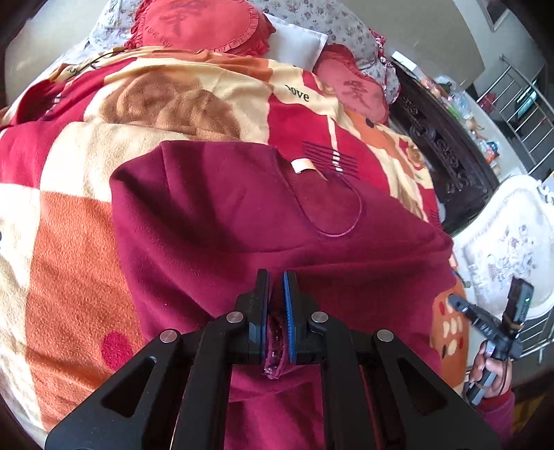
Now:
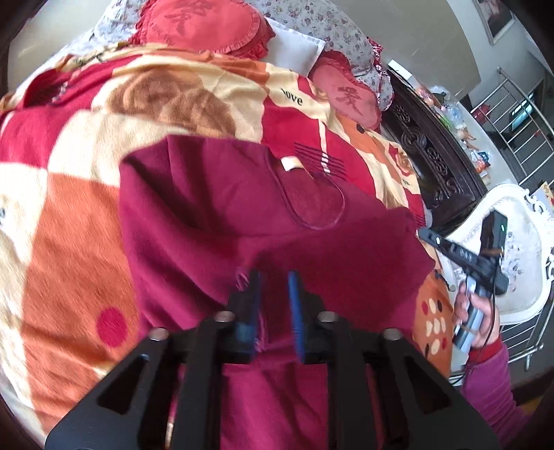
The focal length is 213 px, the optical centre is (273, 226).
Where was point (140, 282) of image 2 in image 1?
[141, 305]
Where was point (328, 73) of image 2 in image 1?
[332, 68]
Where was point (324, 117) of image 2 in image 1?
[333, 113]
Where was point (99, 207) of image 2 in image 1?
[94, 225]
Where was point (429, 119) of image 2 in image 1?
[437, 110]
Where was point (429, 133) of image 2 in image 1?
[438, 124]
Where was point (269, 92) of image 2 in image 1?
[273, 89]
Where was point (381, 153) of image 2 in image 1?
[392, 148]
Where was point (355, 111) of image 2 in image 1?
[363, 105]
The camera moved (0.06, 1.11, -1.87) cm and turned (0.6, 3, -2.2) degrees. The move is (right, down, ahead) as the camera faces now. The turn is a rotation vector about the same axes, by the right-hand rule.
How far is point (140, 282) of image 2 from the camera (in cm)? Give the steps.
Same point in image 1: (141, 305)
Lens distortion: too large to triangulate
Depth by eye ≈ 13.2 cm
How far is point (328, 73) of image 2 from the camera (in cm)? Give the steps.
Same point in image 1: (332, 68)
Lens distortion: too large to triangulate
Depth by eye ≈ 64.0 cm
